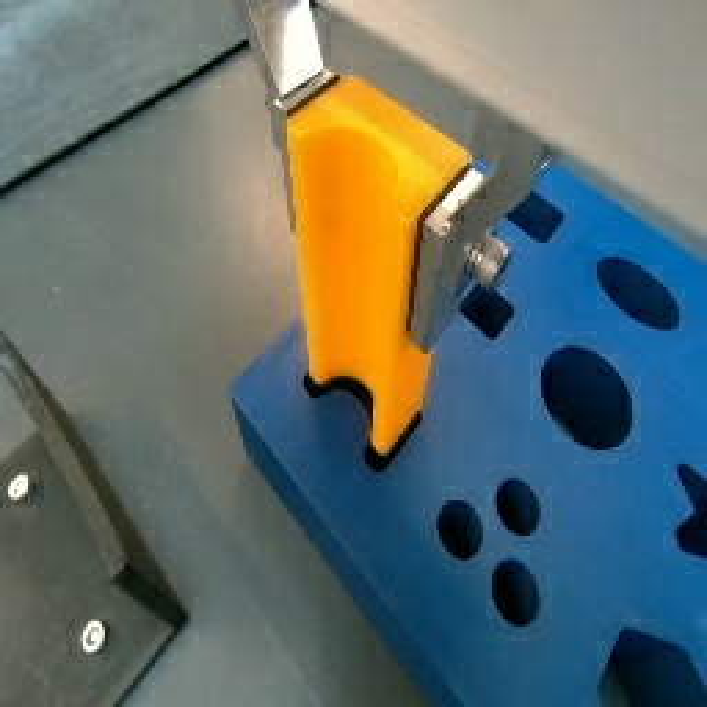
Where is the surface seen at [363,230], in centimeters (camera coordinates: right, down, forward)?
(0.6, -3.0, 14.1)

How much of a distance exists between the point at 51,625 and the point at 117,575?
0.09 meters

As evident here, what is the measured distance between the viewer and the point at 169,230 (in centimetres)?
31.6

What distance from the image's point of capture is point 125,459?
239mm

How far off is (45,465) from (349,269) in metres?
0.20

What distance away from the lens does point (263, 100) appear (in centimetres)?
38.8

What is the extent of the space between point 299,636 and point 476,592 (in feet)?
0.29

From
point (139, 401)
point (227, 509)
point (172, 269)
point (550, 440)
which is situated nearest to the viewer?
point (550, 440)

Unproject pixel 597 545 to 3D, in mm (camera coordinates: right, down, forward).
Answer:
(103, 59, 175)

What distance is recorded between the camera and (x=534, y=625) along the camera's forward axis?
162 millimetres

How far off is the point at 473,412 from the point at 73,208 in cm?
31.1

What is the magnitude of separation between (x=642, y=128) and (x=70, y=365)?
29.6cm

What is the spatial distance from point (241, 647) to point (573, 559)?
0.490 ft

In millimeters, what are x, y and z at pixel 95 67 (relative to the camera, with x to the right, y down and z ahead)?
(-209, -179, 356)

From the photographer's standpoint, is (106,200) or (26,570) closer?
(26,570)

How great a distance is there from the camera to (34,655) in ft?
0.64

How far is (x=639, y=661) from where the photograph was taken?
17.9cm

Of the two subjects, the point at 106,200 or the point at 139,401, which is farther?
the point at 106,200

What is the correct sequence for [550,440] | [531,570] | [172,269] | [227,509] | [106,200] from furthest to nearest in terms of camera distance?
1. [106,200]
2. [172,269]
3. [227,509]
4. [550,440]
5. [531,570]

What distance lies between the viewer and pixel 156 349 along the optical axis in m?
0.27

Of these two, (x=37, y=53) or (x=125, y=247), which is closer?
(x=125, y=247)

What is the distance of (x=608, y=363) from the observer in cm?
21.4

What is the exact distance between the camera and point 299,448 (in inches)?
7.49
